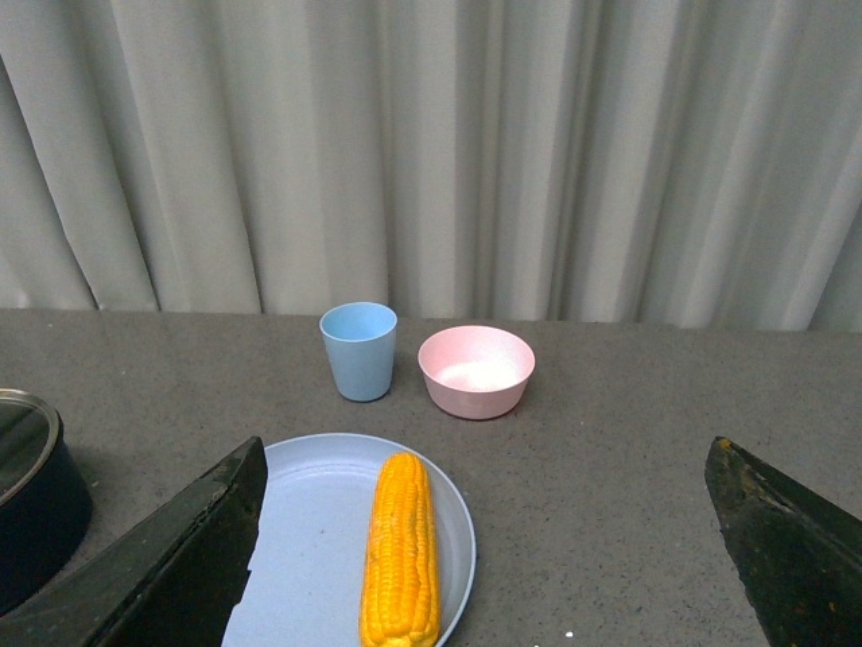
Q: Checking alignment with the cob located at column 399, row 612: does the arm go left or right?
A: Left
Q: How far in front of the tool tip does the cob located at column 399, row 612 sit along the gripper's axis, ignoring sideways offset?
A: Roughly 0.107 m
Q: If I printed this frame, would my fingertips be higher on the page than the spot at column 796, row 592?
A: Yes
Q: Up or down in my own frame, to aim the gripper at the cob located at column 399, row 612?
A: Down
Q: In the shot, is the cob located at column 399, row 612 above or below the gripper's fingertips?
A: Below
